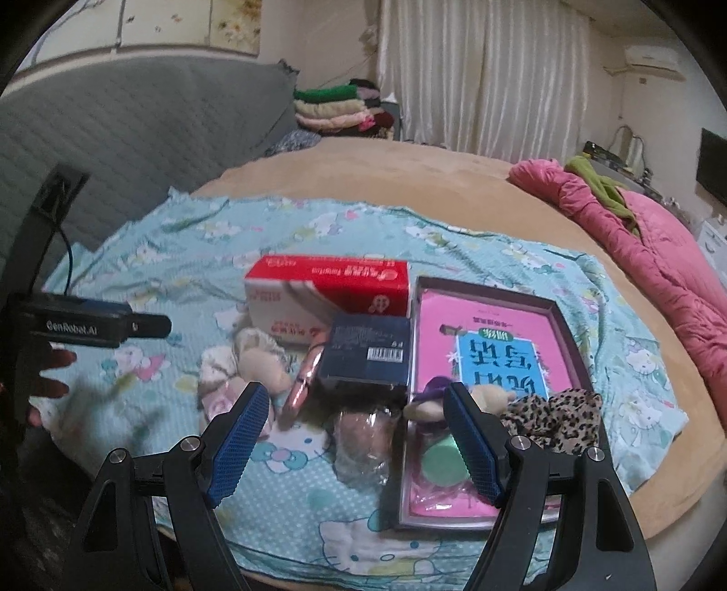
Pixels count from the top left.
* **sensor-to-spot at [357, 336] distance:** 249 mm.
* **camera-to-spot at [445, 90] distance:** 1951 mm.
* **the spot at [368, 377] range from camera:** 219 mm.
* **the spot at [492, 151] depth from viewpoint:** 2280 mm.
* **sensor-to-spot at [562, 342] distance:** 314 mm.
